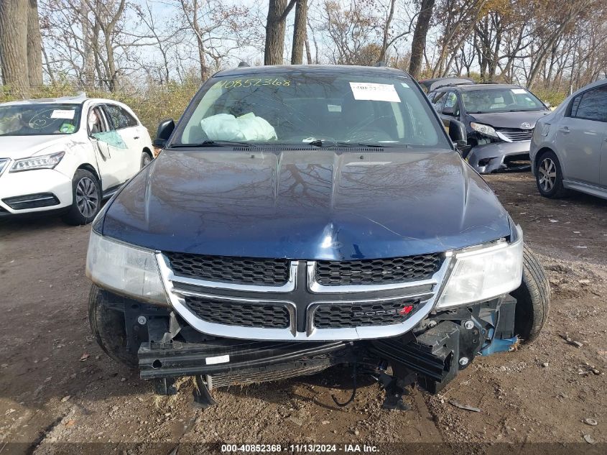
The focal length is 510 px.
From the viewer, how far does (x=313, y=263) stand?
2.02m

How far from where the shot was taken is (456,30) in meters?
21.9

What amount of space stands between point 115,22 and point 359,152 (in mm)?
26929

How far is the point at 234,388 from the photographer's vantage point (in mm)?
2777

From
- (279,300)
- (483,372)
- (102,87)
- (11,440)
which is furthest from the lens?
(102,87)

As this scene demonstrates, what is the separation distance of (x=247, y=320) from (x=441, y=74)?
29.5 metres

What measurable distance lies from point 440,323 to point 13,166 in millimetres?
5636

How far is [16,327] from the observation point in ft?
12.2

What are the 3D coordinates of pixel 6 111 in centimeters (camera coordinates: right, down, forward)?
(-414, -162, 705)

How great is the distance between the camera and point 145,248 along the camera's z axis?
2135mm

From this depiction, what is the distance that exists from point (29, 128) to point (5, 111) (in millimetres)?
587

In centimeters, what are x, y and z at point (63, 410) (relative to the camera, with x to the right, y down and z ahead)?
(-127, 97, 268)

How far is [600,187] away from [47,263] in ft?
21.2

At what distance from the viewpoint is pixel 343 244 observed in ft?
6.61

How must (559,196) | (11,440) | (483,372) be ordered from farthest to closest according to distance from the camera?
(559,196) > (483,372) > (11,440)

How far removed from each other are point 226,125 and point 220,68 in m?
20.1

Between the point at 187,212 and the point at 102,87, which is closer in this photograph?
the point at 187,212

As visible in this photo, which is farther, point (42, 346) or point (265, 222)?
point (42, 346)

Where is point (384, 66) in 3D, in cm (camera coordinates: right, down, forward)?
(74, -147, 462)

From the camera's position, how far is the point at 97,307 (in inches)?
102

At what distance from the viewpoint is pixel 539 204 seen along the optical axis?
7.06m

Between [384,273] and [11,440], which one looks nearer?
[384,273]

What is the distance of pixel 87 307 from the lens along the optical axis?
400cm
